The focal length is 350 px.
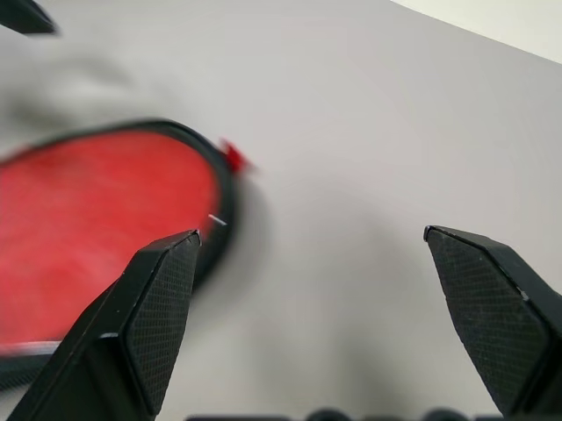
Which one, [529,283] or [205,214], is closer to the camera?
[529,283]

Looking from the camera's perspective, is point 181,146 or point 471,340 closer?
point 471,340

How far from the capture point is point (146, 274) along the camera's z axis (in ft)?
0.232

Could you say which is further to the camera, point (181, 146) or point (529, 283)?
point (181, 146)

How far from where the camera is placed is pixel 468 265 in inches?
3.25

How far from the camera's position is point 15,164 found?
0.256 m

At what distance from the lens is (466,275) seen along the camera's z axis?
0.083 m

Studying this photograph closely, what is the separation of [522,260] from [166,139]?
22.9cm

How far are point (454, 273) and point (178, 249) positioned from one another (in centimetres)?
7.1

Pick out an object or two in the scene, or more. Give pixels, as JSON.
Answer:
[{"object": "case", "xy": [89, 220]}]

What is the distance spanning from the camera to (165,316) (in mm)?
76

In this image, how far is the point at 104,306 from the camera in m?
0.064

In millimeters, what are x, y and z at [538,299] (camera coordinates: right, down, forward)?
(48, 16, 63)

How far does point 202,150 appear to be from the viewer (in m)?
0.243

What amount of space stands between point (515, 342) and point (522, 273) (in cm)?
1.4

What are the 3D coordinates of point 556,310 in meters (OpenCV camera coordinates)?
(0.050, 0.018, 0.061)

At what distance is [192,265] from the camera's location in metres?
0.098

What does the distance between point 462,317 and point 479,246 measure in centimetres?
2.0
